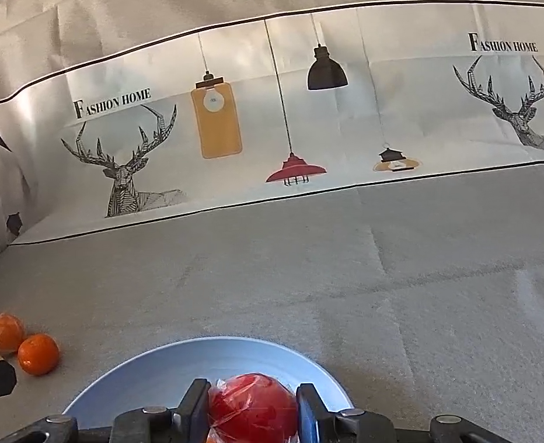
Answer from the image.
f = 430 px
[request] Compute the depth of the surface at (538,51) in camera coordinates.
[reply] 576 mm
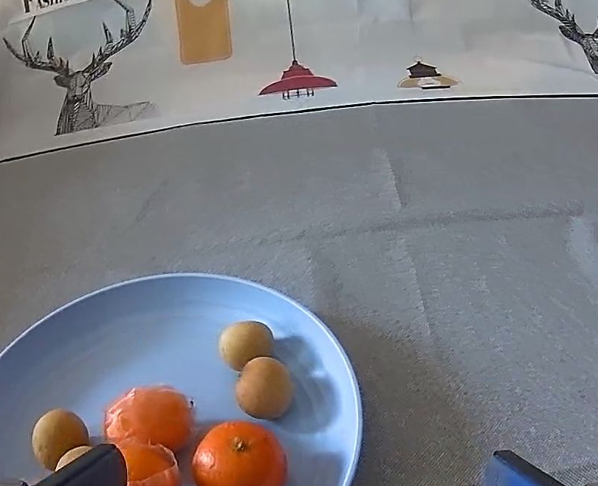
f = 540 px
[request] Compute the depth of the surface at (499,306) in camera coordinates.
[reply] 296 mm
